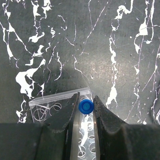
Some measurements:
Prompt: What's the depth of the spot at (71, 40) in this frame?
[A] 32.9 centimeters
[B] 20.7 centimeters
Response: [B] 20.7 centimeters

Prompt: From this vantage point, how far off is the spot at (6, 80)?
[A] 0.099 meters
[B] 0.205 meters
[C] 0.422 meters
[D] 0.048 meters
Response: [B] 0.205 meters

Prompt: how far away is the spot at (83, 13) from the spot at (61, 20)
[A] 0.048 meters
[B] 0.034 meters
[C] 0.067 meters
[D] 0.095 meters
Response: [B] 0.034 meters

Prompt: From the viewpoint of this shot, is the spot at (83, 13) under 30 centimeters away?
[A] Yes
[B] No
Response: [A] Yes

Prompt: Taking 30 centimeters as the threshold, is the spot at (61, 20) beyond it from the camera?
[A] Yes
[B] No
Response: [B] No

